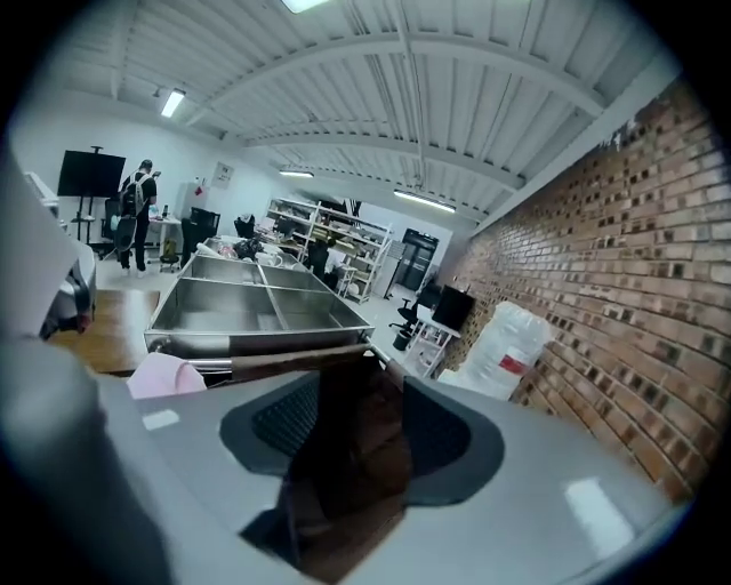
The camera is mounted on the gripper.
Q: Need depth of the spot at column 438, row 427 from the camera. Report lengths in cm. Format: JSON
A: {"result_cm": 6.0}
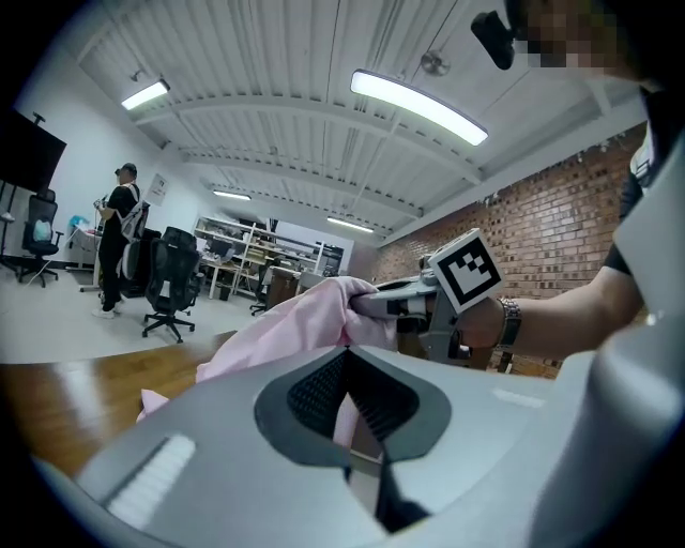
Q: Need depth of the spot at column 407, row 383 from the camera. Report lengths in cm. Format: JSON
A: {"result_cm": 5.7}
